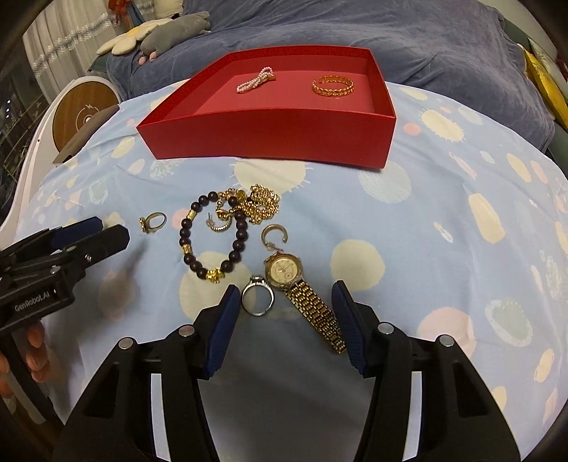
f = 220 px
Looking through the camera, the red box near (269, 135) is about 15.9 cm away.
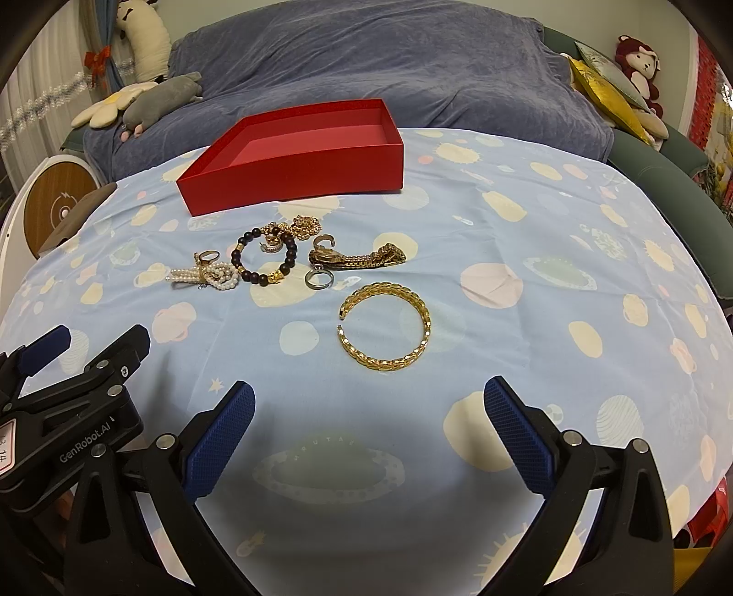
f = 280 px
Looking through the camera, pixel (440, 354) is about 15.8 cm away.
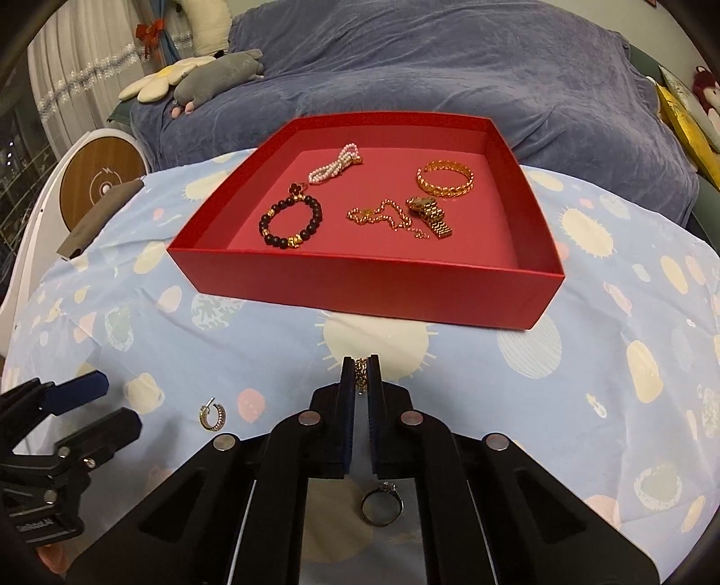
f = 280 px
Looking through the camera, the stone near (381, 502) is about 10.2 cm away.
